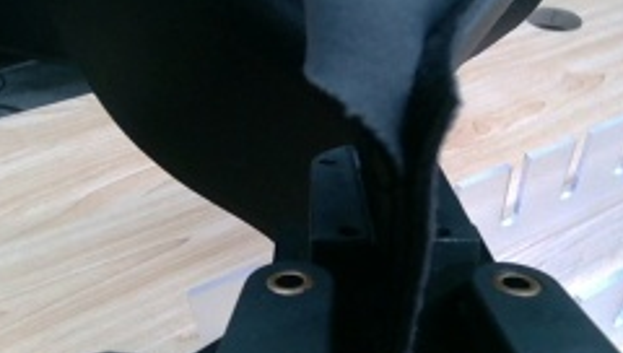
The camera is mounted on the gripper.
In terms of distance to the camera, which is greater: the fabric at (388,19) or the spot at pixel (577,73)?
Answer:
the spot at pixel (577,73)
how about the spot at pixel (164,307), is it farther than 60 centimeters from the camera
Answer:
no
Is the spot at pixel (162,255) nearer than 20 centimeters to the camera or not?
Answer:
no
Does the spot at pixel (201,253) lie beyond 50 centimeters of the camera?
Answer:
no
